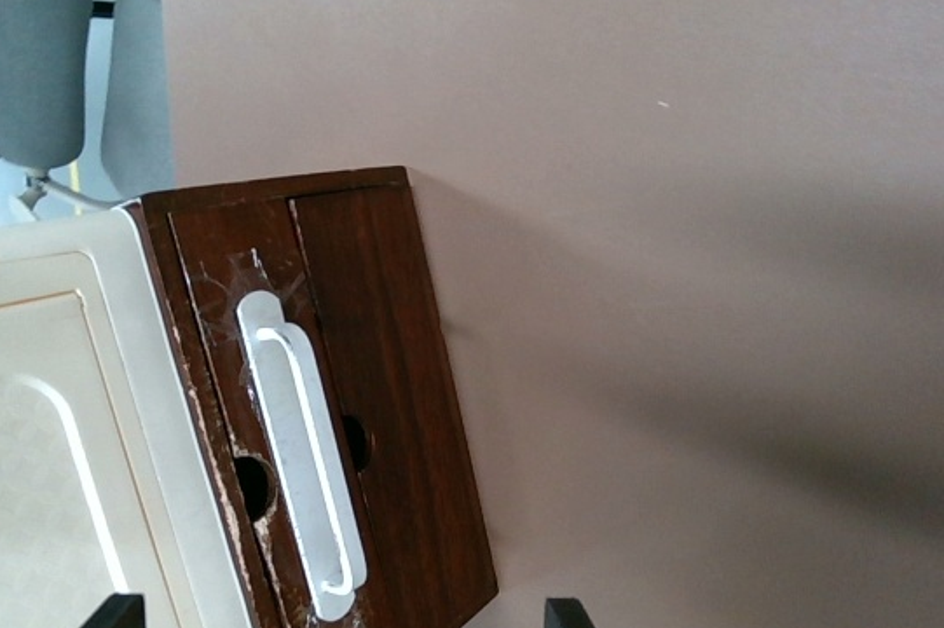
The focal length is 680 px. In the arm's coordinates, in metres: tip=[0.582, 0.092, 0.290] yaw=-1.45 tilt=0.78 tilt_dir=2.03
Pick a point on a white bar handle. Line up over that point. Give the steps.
White bar handle: at (287, 372)
Spot straight below the gripper: (737, 294)
Gap right in the picture ≈ -0.196 m
Gap up in the picture ≈ -0.051 m
Picture right, in the arm's axes = (cos(yaw), sin(yaw)) = (cos(-1.45), sin(-1.45)) = (0.121, -0.993)
Picture up, in the arm's axes = (-sin(yaw), cos(yaw)) = (0.993, 0.121)
Move = gap right × picture right + gap up × picture up = -0.196 × (0.121, -0.993) + (-0.051) × (0.993, 0.121) = (-0.074, 0.188) m
Target = tip + move = (0.582, 0.092) + (-0.074, 0.188) = (0.508, 0.280) m
Length of the move = √((-0.074)² + 0.188²) = 0.202 m
Lined up before moving (within 0.02 m)? 0.202 ≥ 0.02, so no
